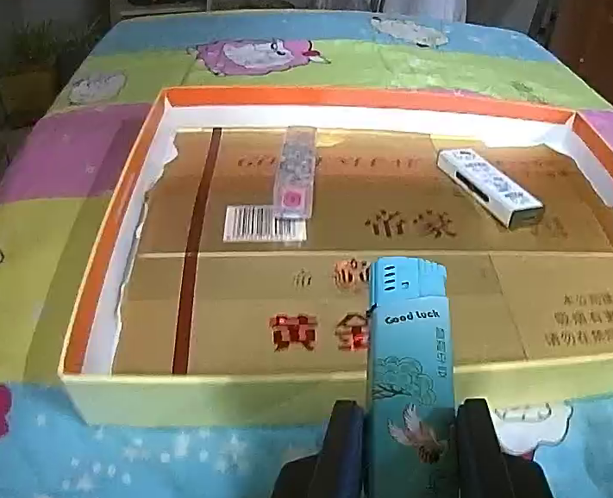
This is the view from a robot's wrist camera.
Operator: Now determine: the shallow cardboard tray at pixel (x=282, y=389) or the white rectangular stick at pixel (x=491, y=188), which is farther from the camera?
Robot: the white rectangular stick
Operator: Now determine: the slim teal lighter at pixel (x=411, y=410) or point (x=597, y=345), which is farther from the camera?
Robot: point (x=597, y=345)
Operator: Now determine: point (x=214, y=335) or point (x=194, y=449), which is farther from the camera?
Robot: point (x=214, y=335)
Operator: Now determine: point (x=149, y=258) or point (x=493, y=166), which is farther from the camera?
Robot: point (x=493, y=166)
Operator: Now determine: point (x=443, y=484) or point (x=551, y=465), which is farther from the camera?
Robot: point (x=551, y=465)
